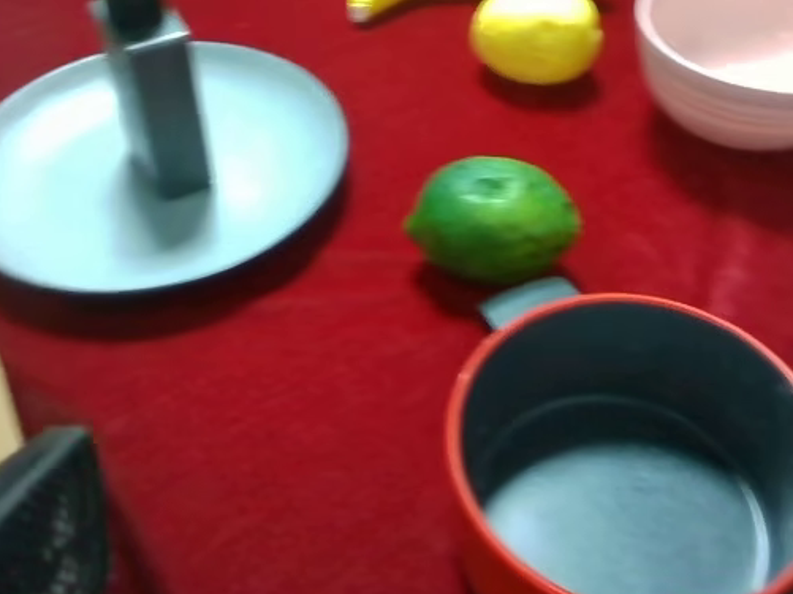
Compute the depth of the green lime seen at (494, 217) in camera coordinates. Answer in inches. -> 18.7
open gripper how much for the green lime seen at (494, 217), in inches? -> 3.1
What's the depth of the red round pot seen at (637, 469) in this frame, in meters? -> 0.425
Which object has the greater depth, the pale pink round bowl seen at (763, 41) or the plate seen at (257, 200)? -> pale pink round bowl
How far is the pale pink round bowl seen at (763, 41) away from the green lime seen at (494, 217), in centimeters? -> 27.6
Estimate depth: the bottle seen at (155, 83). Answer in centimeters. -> 48.9
